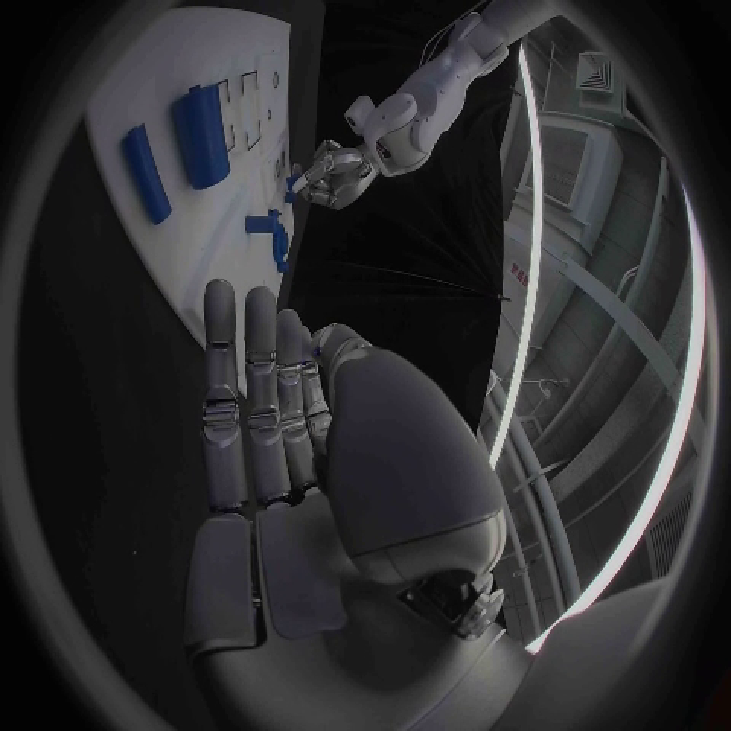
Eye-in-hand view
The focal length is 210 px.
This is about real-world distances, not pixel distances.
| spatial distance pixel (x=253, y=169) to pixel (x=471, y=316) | 1.061 meters |
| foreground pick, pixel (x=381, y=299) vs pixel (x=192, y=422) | pixel (x=192, y=422) |
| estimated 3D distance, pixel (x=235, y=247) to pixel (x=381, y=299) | 0.748 meters |
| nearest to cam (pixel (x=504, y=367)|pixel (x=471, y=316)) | pixel (x=471, y=316) |
